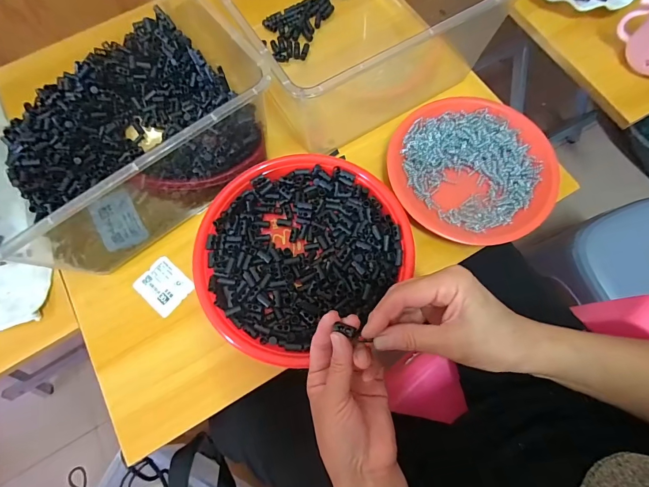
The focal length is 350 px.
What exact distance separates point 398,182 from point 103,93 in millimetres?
405

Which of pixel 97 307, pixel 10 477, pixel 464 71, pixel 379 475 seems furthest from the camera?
pixel 10 477

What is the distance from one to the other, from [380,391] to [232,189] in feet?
0.90

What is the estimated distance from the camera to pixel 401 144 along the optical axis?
0.43 metres

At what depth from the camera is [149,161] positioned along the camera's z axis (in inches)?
11.75

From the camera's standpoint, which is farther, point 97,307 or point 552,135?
point 552,135

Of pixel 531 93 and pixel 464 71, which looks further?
pixel 531 93

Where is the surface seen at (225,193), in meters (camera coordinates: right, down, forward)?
(-0.118, -0.060, 0.418)

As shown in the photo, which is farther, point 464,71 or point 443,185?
point 464,71

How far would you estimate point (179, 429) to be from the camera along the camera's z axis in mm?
367

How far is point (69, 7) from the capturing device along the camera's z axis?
70.5 centimetres

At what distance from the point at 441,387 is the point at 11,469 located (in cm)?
104.9

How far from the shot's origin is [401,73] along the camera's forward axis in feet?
1.51

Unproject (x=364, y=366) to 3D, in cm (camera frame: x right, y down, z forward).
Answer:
(3.2, 9.8, 27.8)

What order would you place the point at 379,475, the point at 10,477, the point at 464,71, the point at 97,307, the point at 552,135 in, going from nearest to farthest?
the point at 379,475 → the point at 97,307 → the point at 464,71 → the point at 10,477 → the point at 552,135

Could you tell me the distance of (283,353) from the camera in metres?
0.37

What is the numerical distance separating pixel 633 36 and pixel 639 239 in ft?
1.16

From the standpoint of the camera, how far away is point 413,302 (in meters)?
0.27

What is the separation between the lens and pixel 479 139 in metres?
0.43

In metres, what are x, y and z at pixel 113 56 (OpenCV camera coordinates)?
(-0.279, -0.247, 0.464)

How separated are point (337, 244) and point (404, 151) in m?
0.14

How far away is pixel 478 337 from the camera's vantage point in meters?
0.25

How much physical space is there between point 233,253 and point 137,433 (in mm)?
209
